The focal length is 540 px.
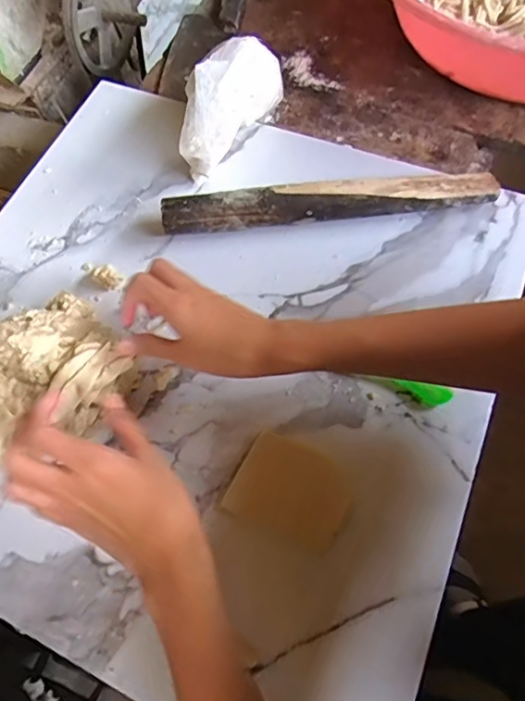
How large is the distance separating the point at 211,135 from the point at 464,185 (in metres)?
0.236

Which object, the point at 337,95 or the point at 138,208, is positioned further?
the point at 337,95

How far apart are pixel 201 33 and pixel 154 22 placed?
4.470ft

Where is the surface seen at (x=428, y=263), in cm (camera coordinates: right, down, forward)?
(15.0, -8.0, 49.3)

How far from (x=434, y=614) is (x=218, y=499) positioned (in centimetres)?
16.6

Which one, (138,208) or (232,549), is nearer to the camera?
(232,549)

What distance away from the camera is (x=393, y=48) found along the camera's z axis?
60.1 centimetres

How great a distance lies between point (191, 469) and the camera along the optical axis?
0.438 metres

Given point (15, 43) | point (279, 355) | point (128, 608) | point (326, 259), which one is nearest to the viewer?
point (279, 355)

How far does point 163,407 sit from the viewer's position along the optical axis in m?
0.454

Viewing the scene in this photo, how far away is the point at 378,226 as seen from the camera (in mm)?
504

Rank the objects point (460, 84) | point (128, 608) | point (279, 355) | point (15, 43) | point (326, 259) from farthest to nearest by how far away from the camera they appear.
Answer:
point (15, 43) → point (460, 84) → point (326, 259) → point (128, 608) → point (279, 355)

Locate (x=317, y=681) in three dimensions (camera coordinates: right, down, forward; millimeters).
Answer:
(35, 214, 383)

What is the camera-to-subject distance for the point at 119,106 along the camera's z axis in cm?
57.7

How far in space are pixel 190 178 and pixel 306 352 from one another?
270 mm

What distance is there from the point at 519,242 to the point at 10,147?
79.0 cm

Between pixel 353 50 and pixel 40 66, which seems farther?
pixel 40 66

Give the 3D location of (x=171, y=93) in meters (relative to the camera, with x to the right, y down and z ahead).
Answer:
(-0.104, -0.293, 0.593)

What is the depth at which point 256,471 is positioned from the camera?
42.5 centimetres

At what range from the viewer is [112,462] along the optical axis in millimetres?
341

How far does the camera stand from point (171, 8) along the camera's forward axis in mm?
1825

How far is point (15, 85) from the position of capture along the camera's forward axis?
839mm

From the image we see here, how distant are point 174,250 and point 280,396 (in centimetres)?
17.4
